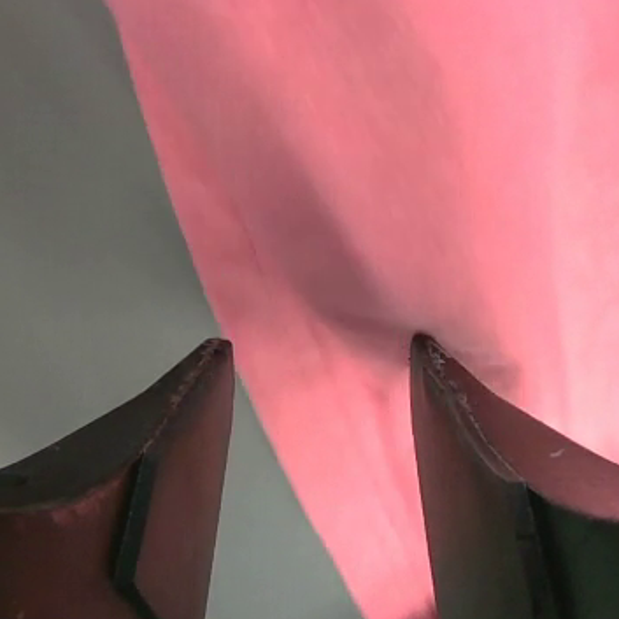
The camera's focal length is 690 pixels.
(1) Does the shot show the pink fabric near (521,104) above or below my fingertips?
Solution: above
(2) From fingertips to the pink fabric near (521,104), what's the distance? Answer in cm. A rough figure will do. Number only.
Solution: 7
